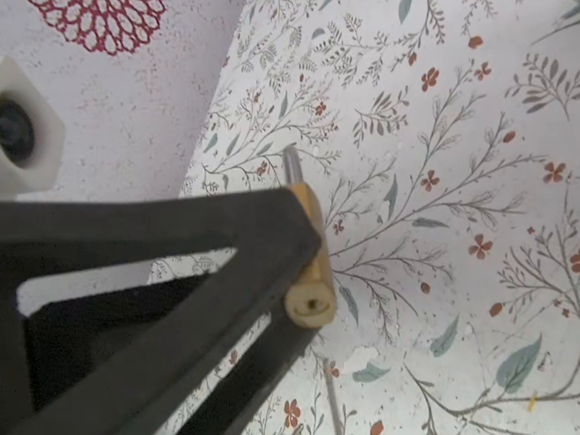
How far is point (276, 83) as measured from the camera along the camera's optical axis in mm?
525

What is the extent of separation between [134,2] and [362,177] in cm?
49.0

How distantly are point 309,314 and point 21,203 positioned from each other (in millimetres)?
61

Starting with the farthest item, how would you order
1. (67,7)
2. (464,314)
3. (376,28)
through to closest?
(67,7) → (376,28) → (464,314)

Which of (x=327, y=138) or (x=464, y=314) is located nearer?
(x=464, y=314)

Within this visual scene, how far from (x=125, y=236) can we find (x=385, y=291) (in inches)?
9.09

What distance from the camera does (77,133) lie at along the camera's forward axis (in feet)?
2.15

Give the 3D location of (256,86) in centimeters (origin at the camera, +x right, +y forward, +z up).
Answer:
(-3.4, 56.2, 14.5)

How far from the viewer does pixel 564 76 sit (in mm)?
244

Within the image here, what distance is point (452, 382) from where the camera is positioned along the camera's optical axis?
24.0 centimetres

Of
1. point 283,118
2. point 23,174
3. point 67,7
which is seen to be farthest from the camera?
point 67,7

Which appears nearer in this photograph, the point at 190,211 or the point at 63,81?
the point at 190,211

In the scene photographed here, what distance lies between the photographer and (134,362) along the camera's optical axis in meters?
0.08

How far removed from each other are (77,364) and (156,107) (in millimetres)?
631

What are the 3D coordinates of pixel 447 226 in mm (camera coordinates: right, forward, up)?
(99, 276, -5)

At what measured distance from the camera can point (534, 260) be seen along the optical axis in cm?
22.5

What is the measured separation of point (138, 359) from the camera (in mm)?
81

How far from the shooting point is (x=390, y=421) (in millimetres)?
265

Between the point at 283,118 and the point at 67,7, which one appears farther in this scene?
the point at 67,7

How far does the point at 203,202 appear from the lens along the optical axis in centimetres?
9.9

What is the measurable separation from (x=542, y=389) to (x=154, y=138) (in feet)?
2.03

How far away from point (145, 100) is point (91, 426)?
0.67 m

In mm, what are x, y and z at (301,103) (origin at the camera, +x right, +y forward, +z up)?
(15, 466, 106)
